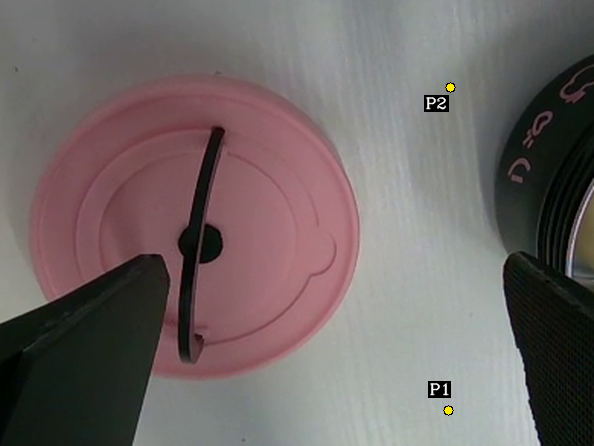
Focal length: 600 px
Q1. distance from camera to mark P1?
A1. 0.295 m

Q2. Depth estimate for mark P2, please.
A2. 0.230 m

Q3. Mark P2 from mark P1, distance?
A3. 0.161 m

